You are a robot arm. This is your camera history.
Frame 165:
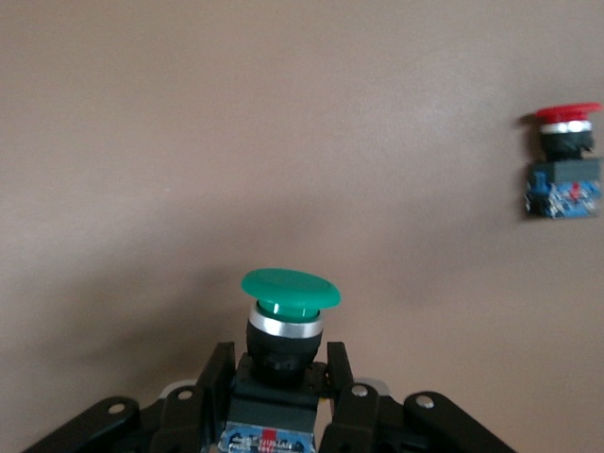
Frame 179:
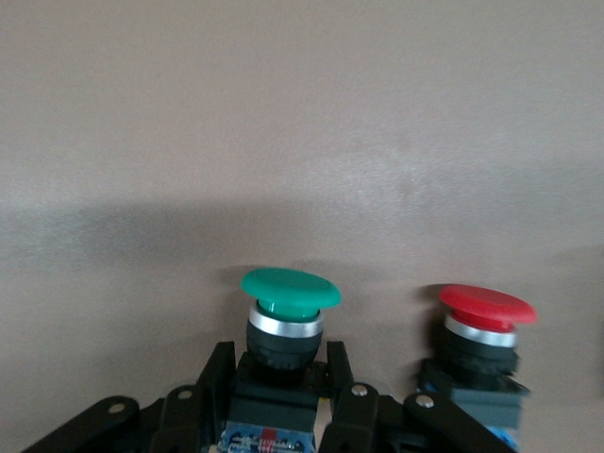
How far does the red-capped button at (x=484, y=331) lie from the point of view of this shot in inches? 5.9
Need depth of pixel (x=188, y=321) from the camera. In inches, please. 6.7
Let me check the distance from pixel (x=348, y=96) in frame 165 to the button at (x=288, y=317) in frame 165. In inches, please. 7.6
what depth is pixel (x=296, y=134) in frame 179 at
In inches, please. 6.6
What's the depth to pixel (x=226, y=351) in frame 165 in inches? 5.8
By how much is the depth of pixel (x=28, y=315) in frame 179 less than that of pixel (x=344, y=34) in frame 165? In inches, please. 3.9
